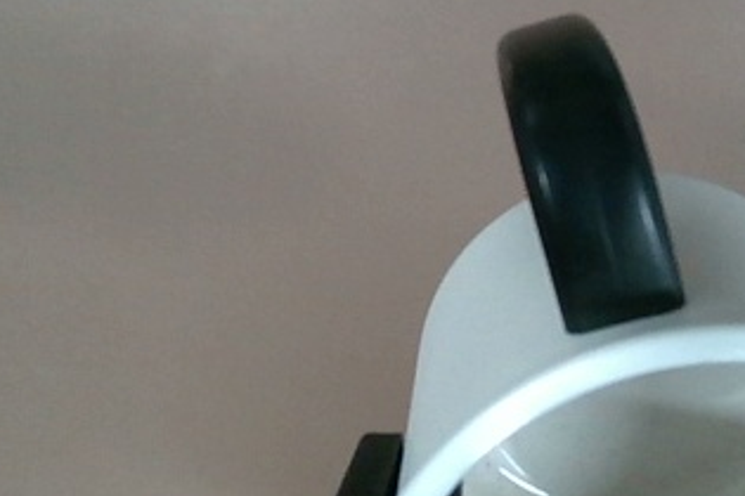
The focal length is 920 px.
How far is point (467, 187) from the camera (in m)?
0.51
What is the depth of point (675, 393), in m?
0.20
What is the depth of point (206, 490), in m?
0.55
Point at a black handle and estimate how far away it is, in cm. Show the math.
Position in the image: (587, 173)
Edges: (550, 19), (625, 319)
Apparent span = √((625 - 550)² + (319 - 19)²) = 309 px
True span ≈ 4.2 cm
Distance = focal length · true span / apparent span = 920 · 4.2 / 309 = 12.5 cm
